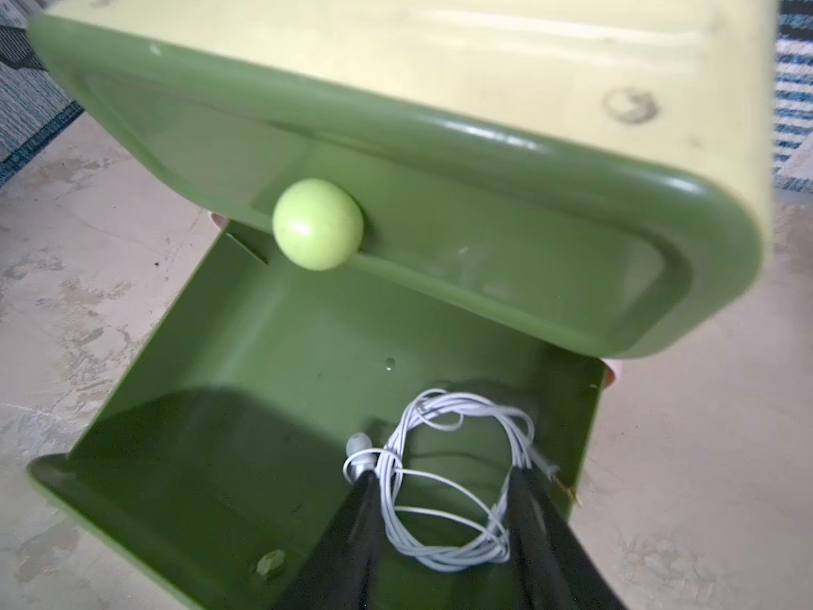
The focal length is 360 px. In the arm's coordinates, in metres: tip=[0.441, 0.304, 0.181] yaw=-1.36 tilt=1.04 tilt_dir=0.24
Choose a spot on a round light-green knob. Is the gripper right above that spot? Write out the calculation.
Round light-green knob: pixel (319, 217)
Where the gripper would land: (458, 512)
Error right in the picture: about -0.035 m
Error up in the picture: about 0.061 m
Picture right, in the arm's axes = (cos(yaw), sin(yaw)) = (cos(-1.36), sin(-1.36)) = (0.209, -0.978)
Picture up, in the arm's axes = (-sin(yaw), cos(yaw)) = (0.978, 0.209)
Move = error right * picture right + error up * picture up = -0.035 * (0.209, -0.978) + 0.061 * (0.978, 0.209) = (0.052, 0.047) m
Target = tip + move = (0.441, 0.304) + (0.052, 0.047) = (0.493, 0.351) m
Distance to move = sqrt(0.052^2 + 0.047^2) = 0.070 m
Lined up (within 0.02 m)? 0.070 >= 0.02, so no
